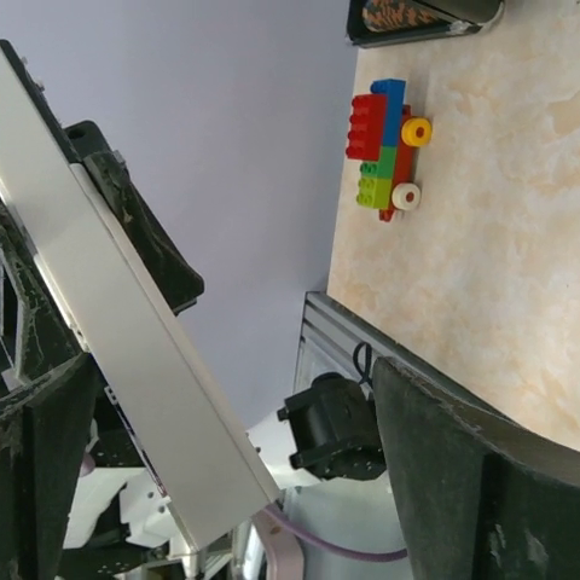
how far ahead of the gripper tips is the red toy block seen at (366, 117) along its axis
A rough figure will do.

38 cm

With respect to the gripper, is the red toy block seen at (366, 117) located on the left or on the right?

right

